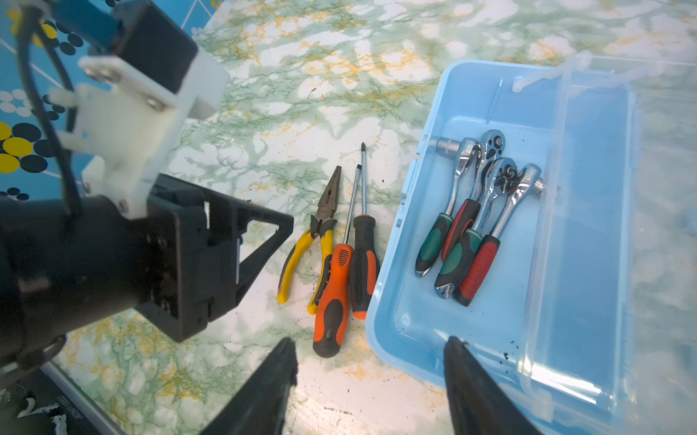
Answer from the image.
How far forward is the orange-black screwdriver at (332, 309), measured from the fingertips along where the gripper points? 0.106 metres
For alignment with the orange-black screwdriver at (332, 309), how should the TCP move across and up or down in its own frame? left 0.031 metres / down 0.094 metres
